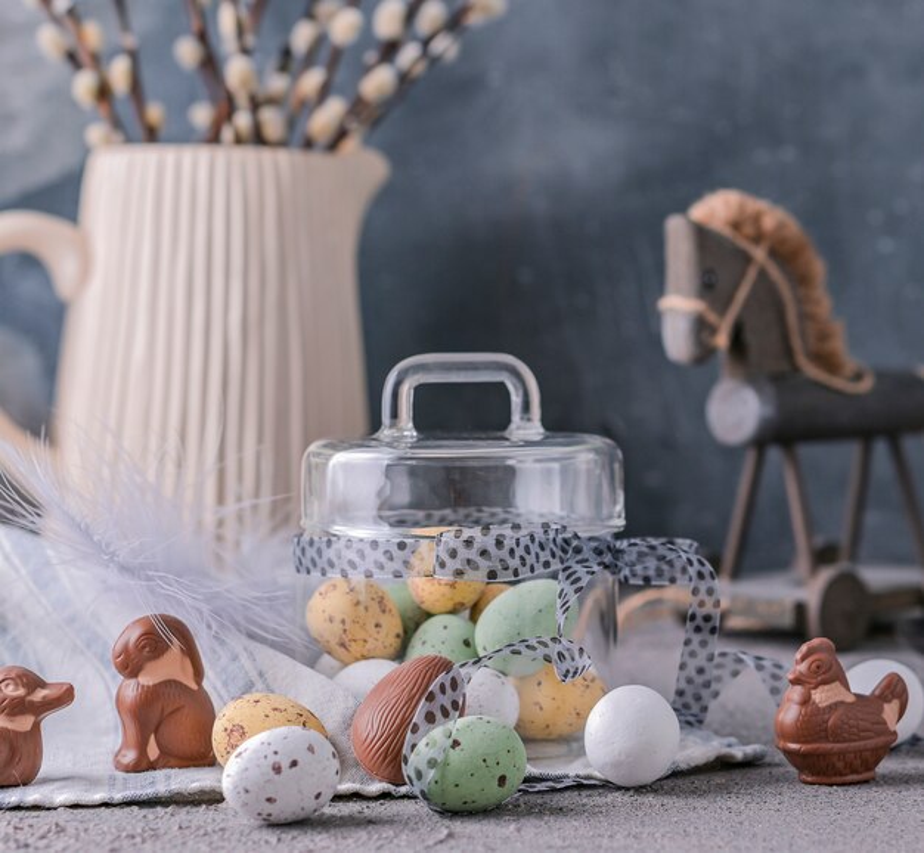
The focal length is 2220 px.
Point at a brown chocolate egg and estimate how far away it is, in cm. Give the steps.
Position in the image: (393, 716)
Edge pixels: (366, 769), (425, 655)
Span in the image = √((425 - 366)² + (769 - 655)²) = 128 px
Actual span ≈ 3.3 cm
Distance = focal length × actual span / span in the image = 2220 × 3.3 / 128 = 57.2 cm
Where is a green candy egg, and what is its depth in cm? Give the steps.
Position in the image: (471, 765)
Edge pixels: (411, 776), (524, 754)
Span in the image = √((524 - 411)² + (776 - 754)²) = 115 px
Actual span ≈ 2.9 cm
Distance = focal length × actual span / span in the image = 2220 × 2.9 / 115 = 56.0 cm
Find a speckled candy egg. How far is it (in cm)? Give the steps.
Position in the image: (282, 775)
Edge pixels: (225, 791), (338, 760)
Span in the image = √((338 - 225)² + (791 - 760)²) = 117 px
Actual span ≈ 2.9 cm
Distance = focal length × actual span / span in the image = 2220 × 2.9 / 117 = 55.0 cm
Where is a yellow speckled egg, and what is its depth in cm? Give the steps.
Position in the image: (257, 720)
Edge pixels: (211, 732), (307, 709)
Span in the image = √((307 - 211)² + (732 - 709)²) = 99 px
Actual span ≈ 2.6 cm
Distance = focal length × actual span / span in the image = 2220 × 2.6 / 99 = 58.3 cm
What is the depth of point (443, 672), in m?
0.581
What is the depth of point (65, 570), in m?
0.636
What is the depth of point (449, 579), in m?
0.609
